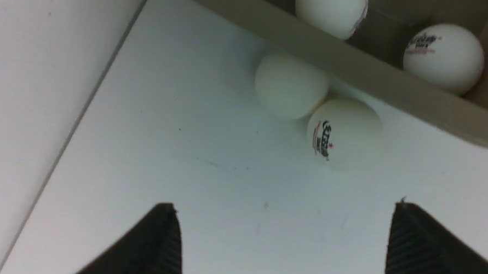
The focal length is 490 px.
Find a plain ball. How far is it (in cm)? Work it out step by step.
Position in the image: (289, 85)
Opposite edges: (256, 71), (320, 103)
Size in the image = √((320 − 256)² + (103 − 71)²) = 72 px
Actual size ≈ 3.8 cm
Depth = focal length × actual size / size in the image = 490 × 3.8 / 72 = 25.9 cm
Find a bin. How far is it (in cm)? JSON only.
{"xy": [225, 3], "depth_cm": 20.7}
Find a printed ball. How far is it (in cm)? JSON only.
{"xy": [345, 130], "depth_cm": 24.5}
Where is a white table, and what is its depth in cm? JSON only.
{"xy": [193, 169], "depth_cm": 28.2}
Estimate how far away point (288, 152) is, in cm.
28.2
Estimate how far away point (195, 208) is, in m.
0.277
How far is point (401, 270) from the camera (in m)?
0.106
